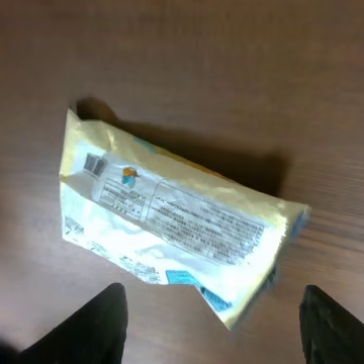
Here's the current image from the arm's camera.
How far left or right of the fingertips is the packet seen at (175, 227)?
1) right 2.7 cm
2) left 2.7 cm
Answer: 2
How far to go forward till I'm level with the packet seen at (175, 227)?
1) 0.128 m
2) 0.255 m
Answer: 1
